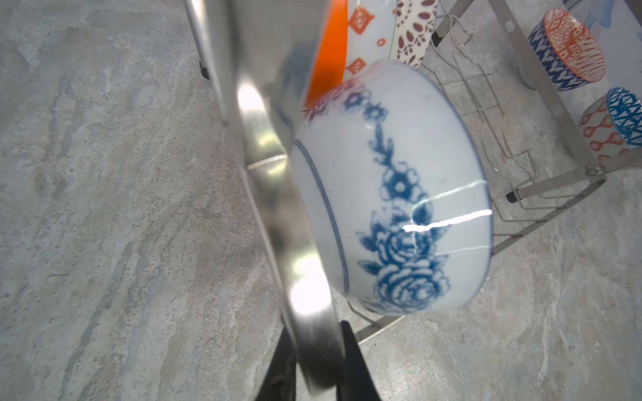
Is the surface at (x=354, y=50) or the surface at (x=63, y=179) the nearer one?
1: the surface at (x=63, y=179)
2: the surface at (x=354, y=50)
Answer: 2
Is the surface at (x=581, y=343) farther from the camera than the surface at (x=517, y=386)?
1: No
2: Yes
Answer: 2
Nearer to camera: the surface at (x=243, y=371), or the surface at (x=500, y=160)?
1: the surface at (x=500, y=160)
2: the surface at (x=243, y=371)
Answer: 2
quick q: the surface at (x=180, y=212) under 30 centimeters from the cam?
1: Yes
2: No
Answer: 1
